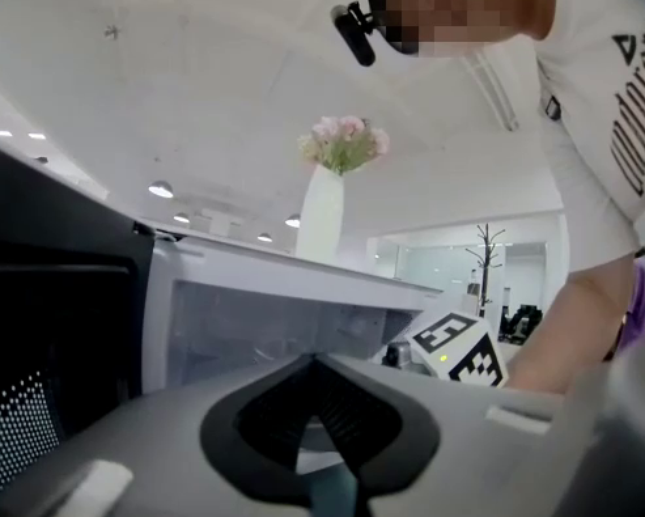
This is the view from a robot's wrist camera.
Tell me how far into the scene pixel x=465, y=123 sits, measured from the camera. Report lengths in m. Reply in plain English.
Looking through the camera, pixel x=465, y=123 is about 2.341m away.
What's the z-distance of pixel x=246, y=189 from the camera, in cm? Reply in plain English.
The camera is separated from pixel x=246, y=189 by 536.2cm.
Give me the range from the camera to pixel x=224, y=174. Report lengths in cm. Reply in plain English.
Pixel x=224, y=174 has a depth from the camera of 466.2cm.
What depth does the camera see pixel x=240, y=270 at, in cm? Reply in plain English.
The camera is separated from pixel x=240, y=270 by 12.4cm.
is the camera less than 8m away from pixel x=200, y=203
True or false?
true
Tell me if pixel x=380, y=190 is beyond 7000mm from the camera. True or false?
false
